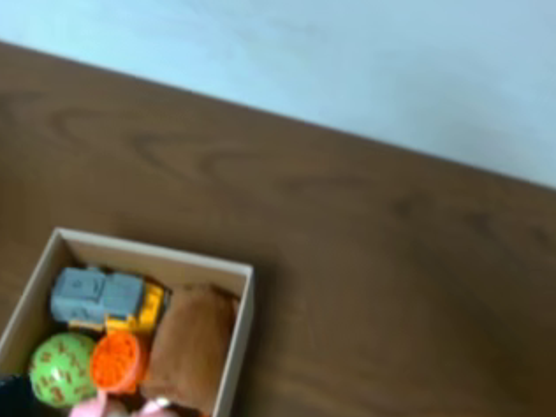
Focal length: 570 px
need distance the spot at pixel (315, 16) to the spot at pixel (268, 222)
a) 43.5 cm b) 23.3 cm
b
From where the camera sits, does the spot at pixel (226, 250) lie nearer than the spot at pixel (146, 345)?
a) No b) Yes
a
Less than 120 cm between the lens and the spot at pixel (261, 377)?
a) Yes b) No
a
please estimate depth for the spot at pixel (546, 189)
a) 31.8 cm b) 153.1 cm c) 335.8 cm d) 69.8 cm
d
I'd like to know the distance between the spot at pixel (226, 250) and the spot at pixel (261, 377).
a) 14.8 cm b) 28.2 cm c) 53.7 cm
a
